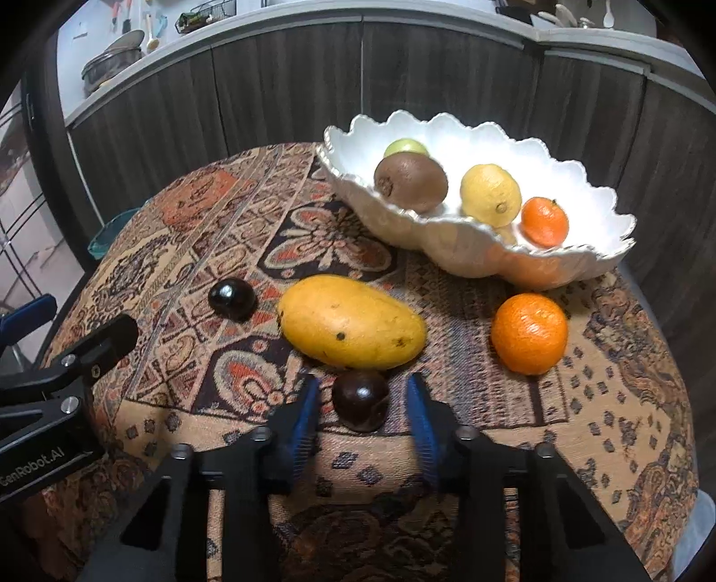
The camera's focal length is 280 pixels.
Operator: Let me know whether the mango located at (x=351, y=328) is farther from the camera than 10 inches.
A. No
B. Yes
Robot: A
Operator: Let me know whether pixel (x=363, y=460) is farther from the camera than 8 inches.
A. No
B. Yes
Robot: A
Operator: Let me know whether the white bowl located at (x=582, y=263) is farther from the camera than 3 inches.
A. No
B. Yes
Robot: B
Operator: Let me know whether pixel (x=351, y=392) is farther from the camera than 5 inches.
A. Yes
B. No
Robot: B
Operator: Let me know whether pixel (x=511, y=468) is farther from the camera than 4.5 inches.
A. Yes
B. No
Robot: B
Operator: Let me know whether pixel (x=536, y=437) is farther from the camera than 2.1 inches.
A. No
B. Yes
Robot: B
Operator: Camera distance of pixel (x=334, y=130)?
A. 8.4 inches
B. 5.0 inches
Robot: A
